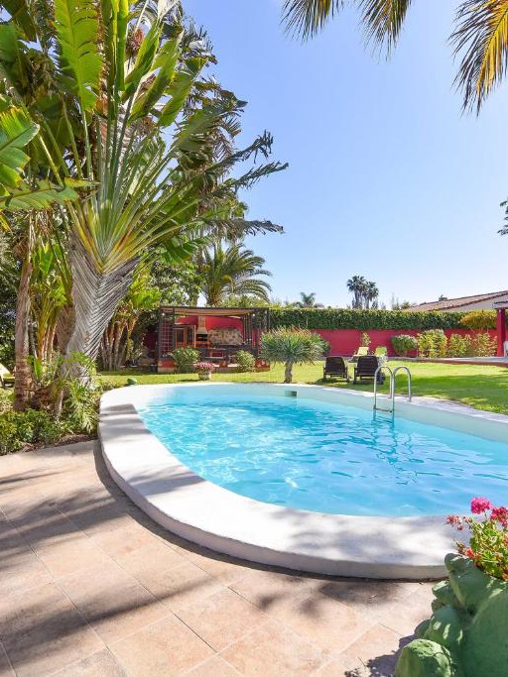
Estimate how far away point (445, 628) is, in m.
2.010
